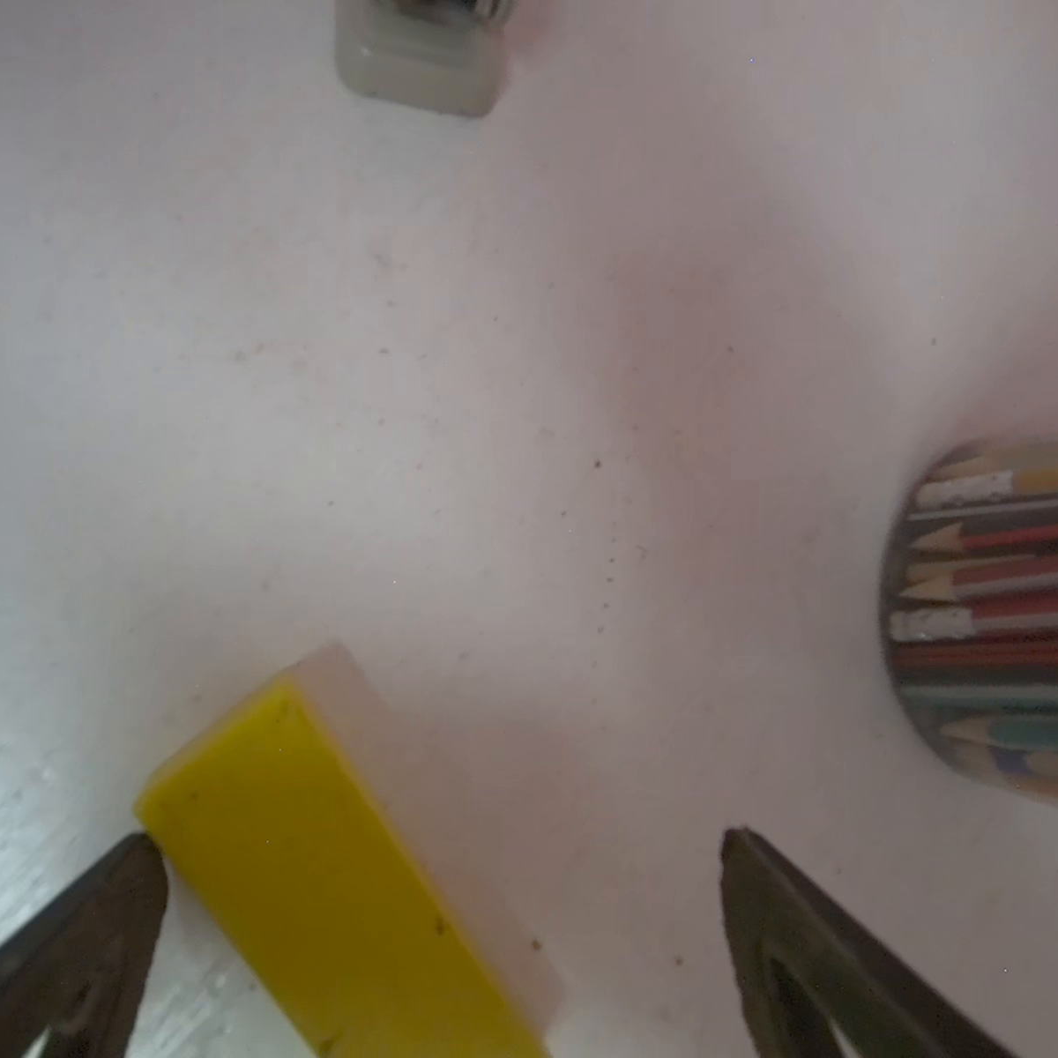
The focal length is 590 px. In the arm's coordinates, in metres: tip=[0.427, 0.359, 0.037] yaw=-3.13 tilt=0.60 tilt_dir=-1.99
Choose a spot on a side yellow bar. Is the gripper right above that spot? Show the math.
Side yellow bar: at (257, 809)
Going straight down, the gripper lands at: (428, 810)
Gap right in the image: about -0.032 m
Gap up in the image: about 0.010 m
Image right, in the arm's axes = (cos(yaw), sin(yaw)) = (cos(-3.13), sin(-3.13)) = (-1.000, -0.012)
Image up, in the arm's axes = (-sin(yaw), cos(yaw)) = (0.012, -1.000)
Move = gap right * image right + gap up * image up = -0.032 * (-1.000, -0.012) + 0.010 * (0.012, -1.000) = (0.032, -0.010) m
Target = tip + move = (0.427, 0.359) + (0.032, -0.010) = (0.459, 0.349) m
Distance to move = sqrt(0.032^2 + (-0.010)^2) = 0.034 m
Lined up (within 0.02 m)? 0.034 >= 0.02, so no
